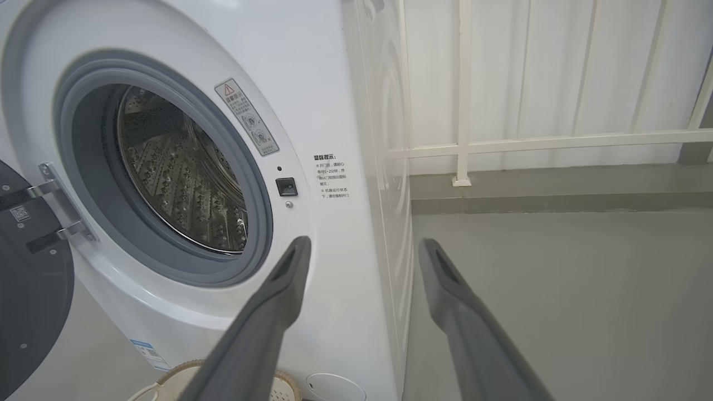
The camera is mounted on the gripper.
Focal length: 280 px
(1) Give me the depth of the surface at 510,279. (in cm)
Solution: Around 72.0 cm.
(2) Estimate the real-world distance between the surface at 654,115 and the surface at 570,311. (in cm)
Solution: Around 77.6 cm.
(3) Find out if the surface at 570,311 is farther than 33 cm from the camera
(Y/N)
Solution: Y.
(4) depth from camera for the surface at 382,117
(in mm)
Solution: Around 333 mm.
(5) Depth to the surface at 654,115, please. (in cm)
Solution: Around 85.0 cm.
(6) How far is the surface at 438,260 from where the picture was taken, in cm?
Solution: Around 9.1 cm.
